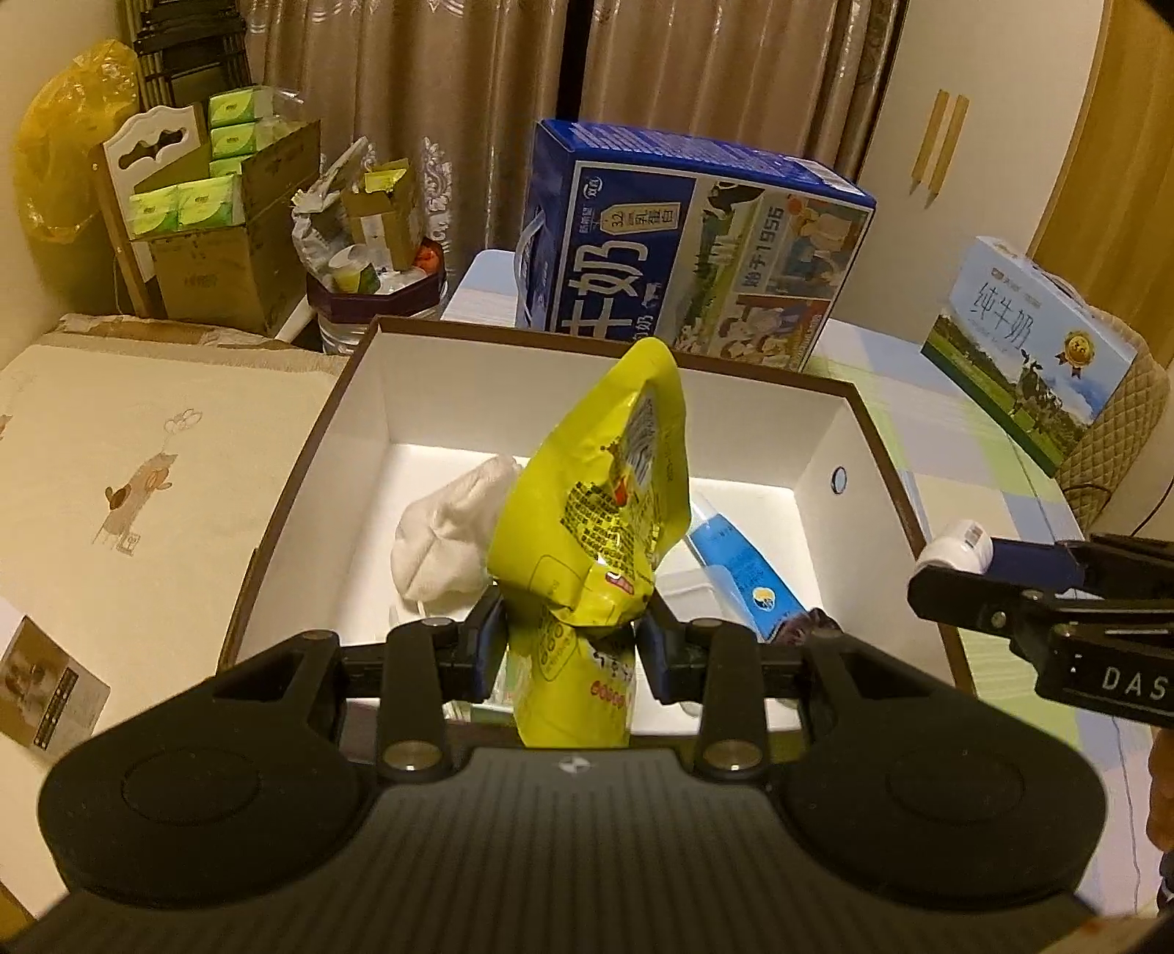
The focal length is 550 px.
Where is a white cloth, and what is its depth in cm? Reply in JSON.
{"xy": [446, 531], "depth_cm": 30.5}
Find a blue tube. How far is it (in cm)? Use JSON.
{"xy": [715, 541], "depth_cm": 36.8}
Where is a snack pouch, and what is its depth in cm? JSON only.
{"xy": [596, 508], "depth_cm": 12.6}
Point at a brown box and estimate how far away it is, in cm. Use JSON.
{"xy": [238, 276], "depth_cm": 88.1}
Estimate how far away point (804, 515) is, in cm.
41.8
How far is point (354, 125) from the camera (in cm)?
131.6
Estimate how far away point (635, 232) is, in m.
0.360
